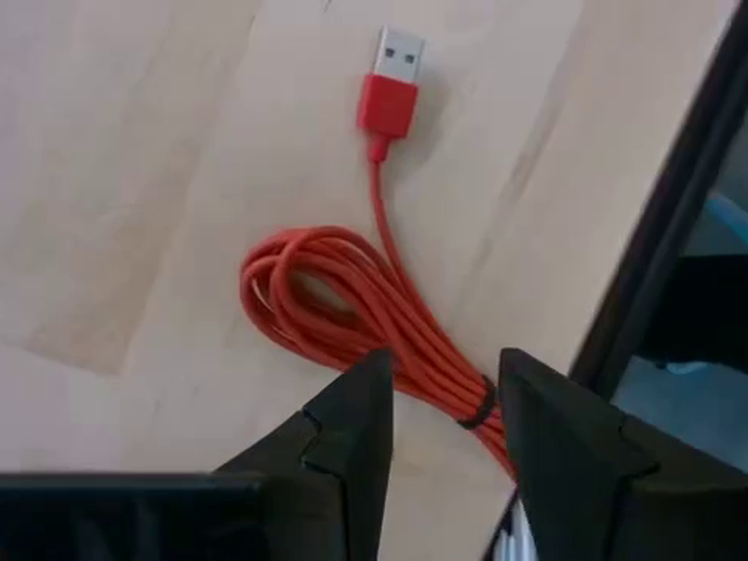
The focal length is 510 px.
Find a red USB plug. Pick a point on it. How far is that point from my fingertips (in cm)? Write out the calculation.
Where the fingertips would meet: at (444, 373), depth: about 11.0 cm
Red USB plug: at (388, 94), depth: about 14.7 cm
Forward = object depth - fingertip depth = 14.7 - 11.0 = 3.7 cm
Right of the fingertips: about -1.3 cm
Down from the fingertips: about -7.5 cm
Distance = sqrt(forward^2 + right^2 + down^2) = sqrt(3.7^2 + (-1.3)^2 + (-7.5)^2) = 8.5 cm
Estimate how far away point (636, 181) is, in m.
0.183
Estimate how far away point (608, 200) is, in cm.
18.2
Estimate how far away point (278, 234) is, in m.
0.150
